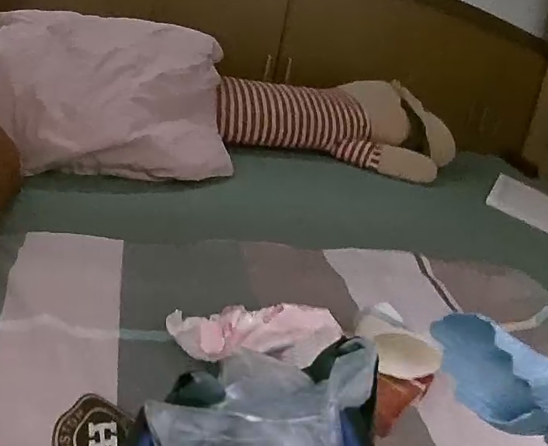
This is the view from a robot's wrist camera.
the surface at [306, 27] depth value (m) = 1.340
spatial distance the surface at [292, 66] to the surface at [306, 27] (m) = 0.129
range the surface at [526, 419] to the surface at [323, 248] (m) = 0.529
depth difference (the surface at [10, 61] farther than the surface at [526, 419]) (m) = 0.563
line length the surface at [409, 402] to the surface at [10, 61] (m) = 0.814
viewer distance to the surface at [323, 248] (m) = 0.690
